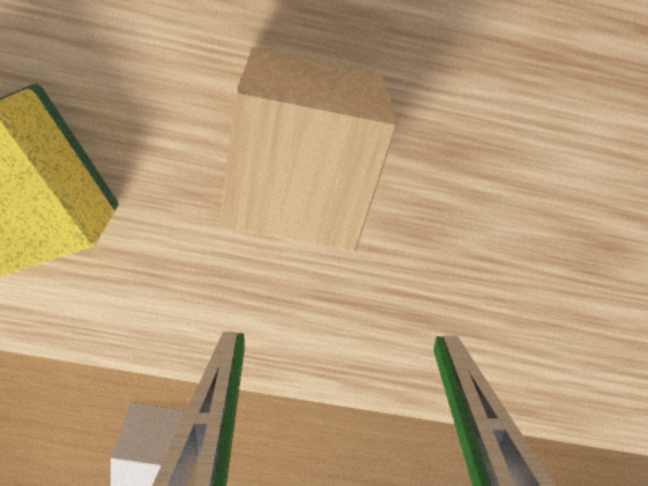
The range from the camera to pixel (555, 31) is 20.2 centimetres.
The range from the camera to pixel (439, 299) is 27.7 centimetres.
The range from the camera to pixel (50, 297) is 27.2 centimetres.
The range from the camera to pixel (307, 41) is 20.1 centimetres.
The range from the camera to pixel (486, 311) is 28.2 centimetres.
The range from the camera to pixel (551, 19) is 20.0 centimetres.
